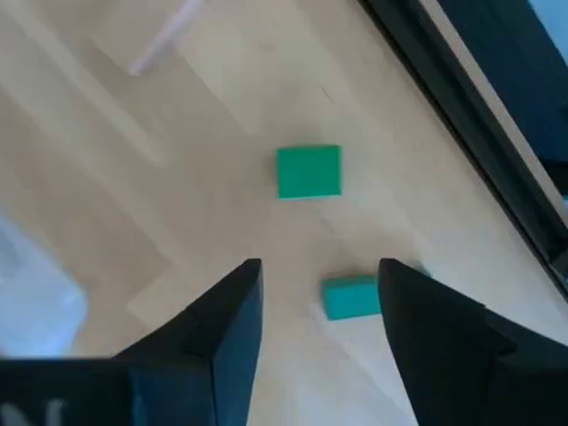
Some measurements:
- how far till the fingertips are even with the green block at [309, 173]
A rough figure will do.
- 13cm.
